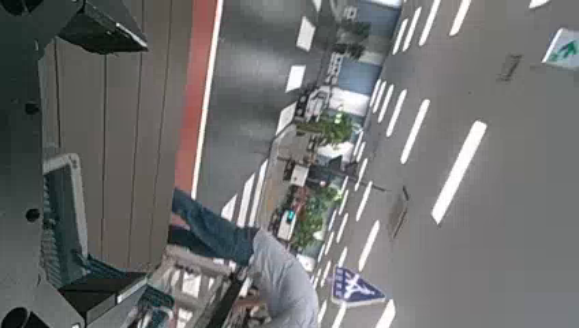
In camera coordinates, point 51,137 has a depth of 42 centimetres.
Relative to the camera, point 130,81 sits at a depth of 53 centimetres.
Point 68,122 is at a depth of 44 centimetres.
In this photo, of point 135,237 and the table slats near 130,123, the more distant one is point 135,237.
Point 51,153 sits 26 centimetres from the camera.
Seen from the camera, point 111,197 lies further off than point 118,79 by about 8 centimetres.
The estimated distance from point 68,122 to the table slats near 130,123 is 13 centimetres.
